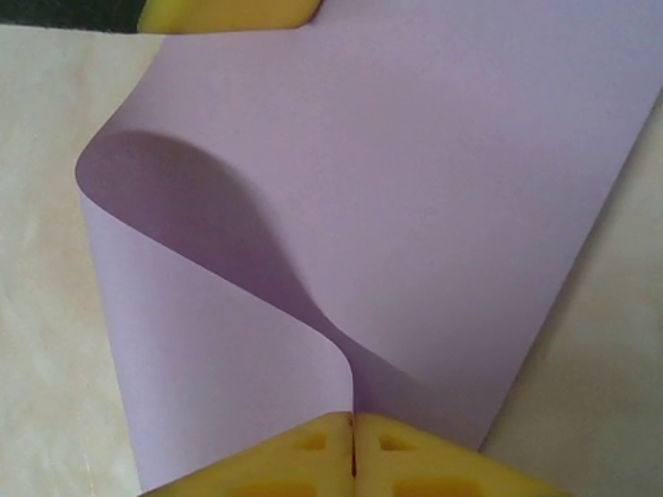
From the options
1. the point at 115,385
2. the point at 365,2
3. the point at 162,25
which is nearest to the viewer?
the point at 162,25

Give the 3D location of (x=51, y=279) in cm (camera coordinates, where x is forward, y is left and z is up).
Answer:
(14.5, 7.0, -0.8)

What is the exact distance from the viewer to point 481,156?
91mm

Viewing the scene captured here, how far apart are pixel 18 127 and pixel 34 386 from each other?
0.068 m

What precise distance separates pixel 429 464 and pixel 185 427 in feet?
0.197

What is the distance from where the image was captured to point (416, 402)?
9.5 cm

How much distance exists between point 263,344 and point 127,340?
34mm

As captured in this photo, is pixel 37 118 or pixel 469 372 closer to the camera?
pixel 469 372

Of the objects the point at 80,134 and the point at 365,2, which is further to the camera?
the point at 80,134

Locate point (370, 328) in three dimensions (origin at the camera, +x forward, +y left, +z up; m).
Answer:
(0.100, -0.007, -0.014)

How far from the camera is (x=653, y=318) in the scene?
0.079 meters

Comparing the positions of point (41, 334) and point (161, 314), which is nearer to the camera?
point (161, 314)

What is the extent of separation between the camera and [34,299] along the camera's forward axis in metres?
0.148

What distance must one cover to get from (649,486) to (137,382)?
0.314 feet

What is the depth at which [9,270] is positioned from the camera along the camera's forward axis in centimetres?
15.4

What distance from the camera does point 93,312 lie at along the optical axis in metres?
0.137

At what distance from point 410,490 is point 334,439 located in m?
0.014

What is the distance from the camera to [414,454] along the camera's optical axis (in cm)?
7.7

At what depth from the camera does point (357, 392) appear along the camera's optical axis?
10.0 cm

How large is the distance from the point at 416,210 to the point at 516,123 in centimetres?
2.1

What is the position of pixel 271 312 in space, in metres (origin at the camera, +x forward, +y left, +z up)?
(0.109, 0.011, -0.012)

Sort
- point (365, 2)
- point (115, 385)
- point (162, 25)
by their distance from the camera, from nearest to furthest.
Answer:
1. point (162, 25)
2. point (365, 2)
3. point (115, 385)

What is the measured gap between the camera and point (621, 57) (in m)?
0.081
